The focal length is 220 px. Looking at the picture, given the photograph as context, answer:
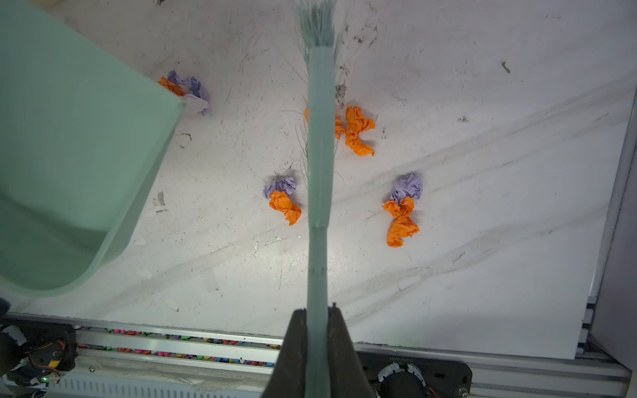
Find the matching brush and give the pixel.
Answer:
[320, 138]

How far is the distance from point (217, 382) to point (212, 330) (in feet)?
0.26

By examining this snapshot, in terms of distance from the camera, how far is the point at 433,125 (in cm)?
28.0

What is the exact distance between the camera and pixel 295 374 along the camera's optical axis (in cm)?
6.2

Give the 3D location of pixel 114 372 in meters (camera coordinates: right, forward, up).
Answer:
(-0.321, 0.358, -0.271)

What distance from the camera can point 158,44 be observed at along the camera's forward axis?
0.28 m

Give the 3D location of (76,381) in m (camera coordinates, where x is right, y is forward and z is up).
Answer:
(-0.390, 0.365, -0.290)

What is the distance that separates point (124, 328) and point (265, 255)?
10.14 inches

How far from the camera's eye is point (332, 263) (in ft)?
1.03

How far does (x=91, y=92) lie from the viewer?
12.5 cm

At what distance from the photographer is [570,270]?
0.973ft

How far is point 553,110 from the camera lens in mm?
271

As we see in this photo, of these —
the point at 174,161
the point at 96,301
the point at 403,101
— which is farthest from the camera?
the point at 96,301

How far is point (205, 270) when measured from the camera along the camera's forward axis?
324mm

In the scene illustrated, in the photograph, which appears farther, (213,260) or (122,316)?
(122,316)

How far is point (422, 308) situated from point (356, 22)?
14.27 inches

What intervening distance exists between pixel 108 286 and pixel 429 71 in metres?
0.53

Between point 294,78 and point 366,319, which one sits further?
point 366,319

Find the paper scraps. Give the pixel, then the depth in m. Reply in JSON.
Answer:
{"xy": [358, 131], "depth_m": 0.270}
